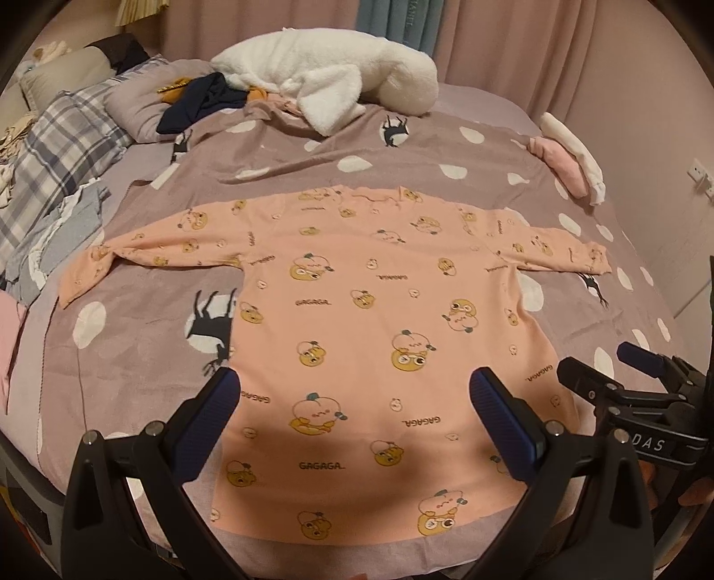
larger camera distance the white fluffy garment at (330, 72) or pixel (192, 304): the white fluffy garment at (330, 72)
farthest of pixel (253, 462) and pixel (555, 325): pixel (555, 325)
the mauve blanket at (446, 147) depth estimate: 52.5 centimeters
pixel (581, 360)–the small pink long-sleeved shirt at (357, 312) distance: 30.1 centimeters
